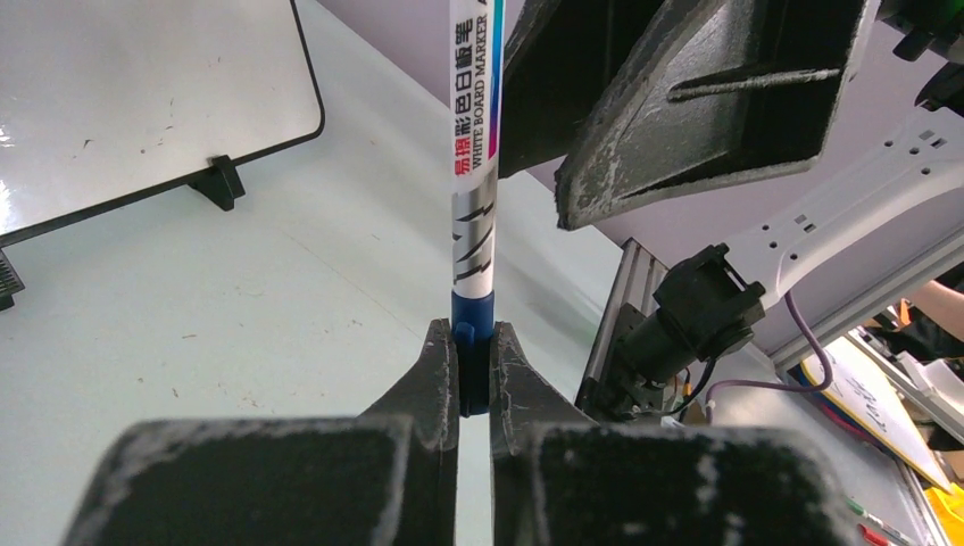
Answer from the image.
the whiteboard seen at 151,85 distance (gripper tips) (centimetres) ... 29.8
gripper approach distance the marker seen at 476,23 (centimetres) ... 0.7
